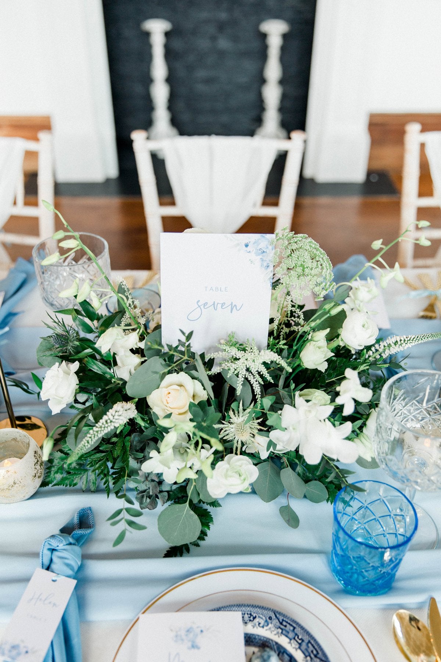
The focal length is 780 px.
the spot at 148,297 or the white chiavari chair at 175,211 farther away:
The white chiavari chair at 175,211.
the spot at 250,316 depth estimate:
108.1 centimeters.
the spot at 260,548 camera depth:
109.0 centimeters.
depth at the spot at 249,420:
103.0 centimeters.
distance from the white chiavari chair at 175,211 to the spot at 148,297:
53.0 centimeters.
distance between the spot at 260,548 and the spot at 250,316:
32.4 centimeters.
